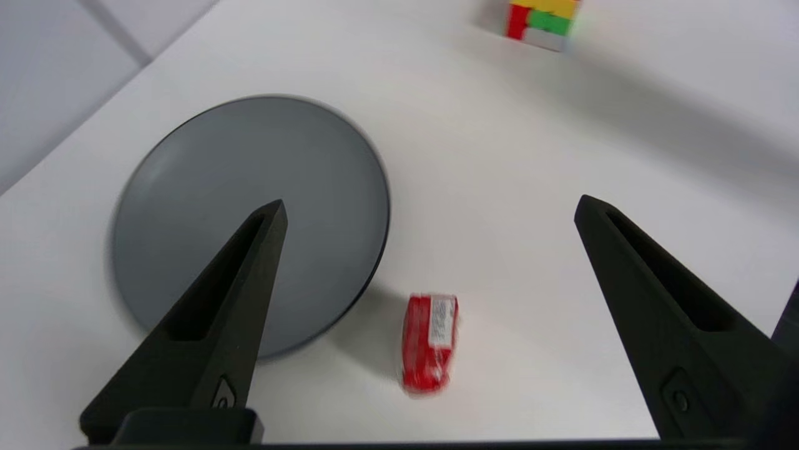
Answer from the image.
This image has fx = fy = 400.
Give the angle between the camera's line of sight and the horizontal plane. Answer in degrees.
around 68 degrees
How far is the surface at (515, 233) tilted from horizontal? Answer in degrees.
around 0 degrees
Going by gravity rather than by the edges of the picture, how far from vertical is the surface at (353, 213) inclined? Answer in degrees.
around 85 degrees
